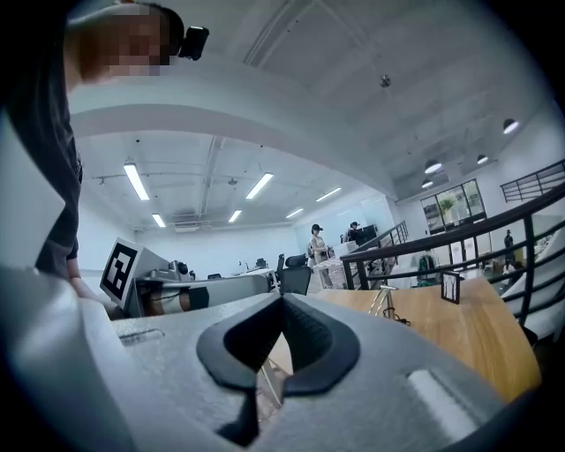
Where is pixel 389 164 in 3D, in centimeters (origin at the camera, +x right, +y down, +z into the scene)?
(422.6, -246.4, 425.5)

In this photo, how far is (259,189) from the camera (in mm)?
3225

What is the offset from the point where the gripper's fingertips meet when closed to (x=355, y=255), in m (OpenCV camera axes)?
(0.642, 0.213, 0.992)

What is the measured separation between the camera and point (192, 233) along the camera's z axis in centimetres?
480.0

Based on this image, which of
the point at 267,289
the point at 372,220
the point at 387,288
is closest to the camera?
the point at 267,289

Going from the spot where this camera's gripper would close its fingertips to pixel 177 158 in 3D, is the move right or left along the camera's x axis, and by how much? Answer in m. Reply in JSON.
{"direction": "left", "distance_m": 2.164}

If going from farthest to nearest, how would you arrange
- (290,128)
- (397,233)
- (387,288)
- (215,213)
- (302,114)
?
1. (215,213)
2. (397,233)
3. (302,114)
4. (290,128)
5. (387,288)

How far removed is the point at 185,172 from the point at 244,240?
3.84 meters

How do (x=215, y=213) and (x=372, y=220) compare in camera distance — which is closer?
(x=372, y=220)

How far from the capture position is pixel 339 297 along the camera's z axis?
0.88 metres

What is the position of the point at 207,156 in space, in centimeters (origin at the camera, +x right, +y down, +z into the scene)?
(-159.8, -144.6, 237.7)

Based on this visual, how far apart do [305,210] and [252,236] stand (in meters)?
2.86

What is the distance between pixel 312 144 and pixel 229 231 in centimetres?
526.4

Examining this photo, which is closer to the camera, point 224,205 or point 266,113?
point 266,113

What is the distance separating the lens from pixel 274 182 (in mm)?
4358

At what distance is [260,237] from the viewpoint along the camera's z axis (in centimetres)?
619.6

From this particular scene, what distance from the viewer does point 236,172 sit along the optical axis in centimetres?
344.3

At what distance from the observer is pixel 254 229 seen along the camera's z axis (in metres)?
6.15

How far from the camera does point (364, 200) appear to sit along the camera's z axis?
478.5 centimetres

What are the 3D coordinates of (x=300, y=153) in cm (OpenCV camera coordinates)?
(17.2, -77.9, 131.6)

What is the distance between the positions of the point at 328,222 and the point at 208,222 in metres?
5.16

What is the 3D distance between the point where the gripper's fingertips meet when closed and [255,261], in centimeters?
610.1

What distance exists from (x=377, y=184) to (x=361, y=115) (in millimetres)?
1665

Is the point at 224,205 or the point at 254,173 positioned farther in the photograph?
the point at 224,205

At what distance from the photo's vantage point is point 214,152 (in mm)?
2342

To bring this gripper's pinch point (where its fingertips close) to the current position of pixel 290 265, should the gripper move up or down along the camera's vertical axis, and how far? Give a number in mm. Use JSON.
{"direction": "down", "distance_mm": 463}

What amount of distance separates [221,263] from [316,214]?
4761 millimetres
